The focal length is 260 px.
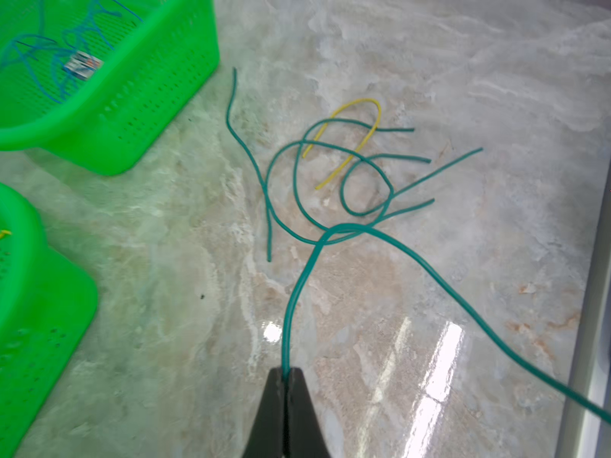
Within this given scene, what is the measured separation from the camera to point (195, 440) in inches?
6.93

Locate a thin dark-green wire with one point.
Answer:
(293, 301)

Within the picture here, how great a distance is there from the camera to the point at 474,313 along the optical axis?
0.660 feet

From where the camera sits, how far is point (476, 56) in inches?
11.57

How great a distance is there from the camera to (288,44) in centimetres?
31.8

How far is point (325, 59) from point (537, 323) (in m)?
0.31

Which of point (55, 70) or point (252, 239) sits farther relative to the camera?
point (55, 70)

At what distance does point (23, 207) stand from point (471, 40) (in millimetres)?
427

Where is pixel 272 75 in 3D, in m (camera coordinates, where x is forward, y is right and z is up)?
(0.301, -0.041, 0.168)

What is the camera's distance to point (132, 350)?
0.651ft

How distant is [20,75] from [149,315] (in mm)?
379

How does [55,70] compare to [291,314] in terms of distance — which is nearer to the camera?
[291,314]

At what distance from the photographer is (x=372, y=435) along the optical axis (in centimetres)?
17.6

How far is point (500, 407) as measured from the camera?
18.0 centimetres

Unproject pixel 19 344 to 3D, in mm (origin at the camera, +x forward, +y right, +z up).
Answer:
(140, -172, -65)

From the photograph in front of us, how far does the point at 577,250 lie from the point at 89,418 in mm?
397

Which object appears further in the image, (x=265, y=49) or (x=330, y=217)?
(x=265, y=49)

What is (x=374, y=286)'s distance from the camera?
0.21 meters
